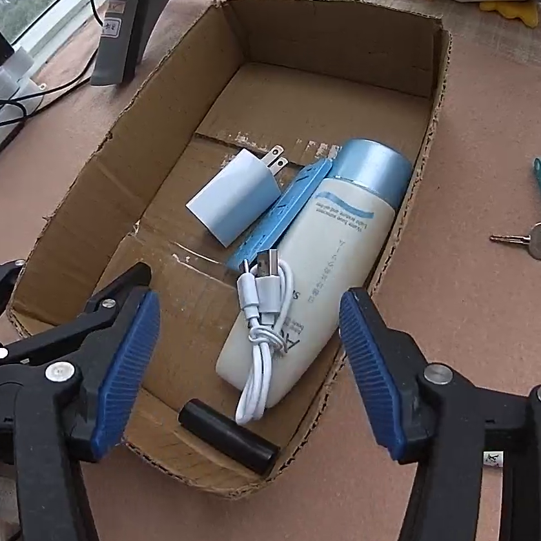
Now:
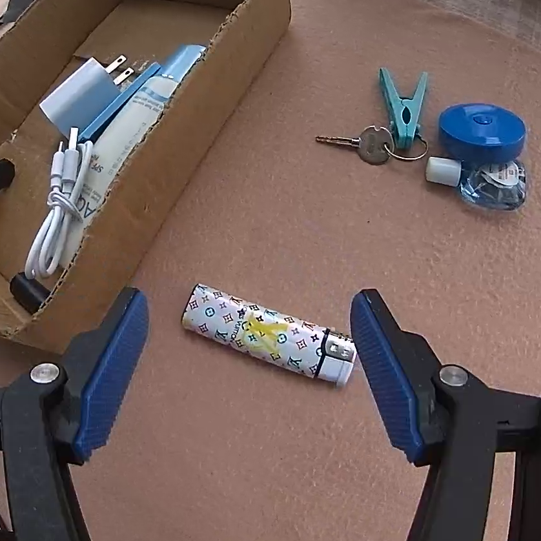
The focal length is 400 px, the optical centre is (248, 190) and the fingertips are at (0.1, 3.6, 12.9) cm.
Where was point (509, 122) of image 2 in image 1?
out of view
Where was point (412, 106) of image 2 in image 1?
out of view
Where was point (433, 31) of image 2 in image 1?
out of view
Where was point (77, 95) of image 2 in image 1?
[237, 198]
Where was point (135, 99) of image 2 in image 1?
[318, 207]
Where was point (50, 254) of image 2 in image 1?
[263, 398]
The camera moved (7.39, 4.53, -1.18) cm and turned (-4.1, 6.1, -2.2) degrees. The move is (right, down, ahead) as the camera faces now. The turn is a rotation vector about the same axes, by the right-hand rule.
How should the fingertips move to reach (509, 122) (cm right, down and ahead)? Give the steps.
Match in image 1: out of view, so can't triangulate
Estimated depth: about 17.3 cm
Right of the camera: about 13.6 cm
Down from the camera: about -3.5 cm
From the fingertips = (right, down, depth) - fingertips = (13.6, -3.5, 17.3) - (0.1, 3.6, 12.9) = (13.5, -7.1, 4.4) cm
Between the fingers? no
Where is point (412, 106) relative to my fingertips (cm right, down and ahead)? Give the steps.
Match in image 1: out of view, so can't triangulate
Estimated depth: about 20.0 cm
Right of the camera: about 8.9 cm
Down from the camera: about -4.6 cm
From the fingertips = (right, down, depth) - fingertips = (8.9, -4.6, 20.0) - (0.1, 3.6, 12.9) = (8.8, -8.2, 7.1) cm
Between the fingers? no
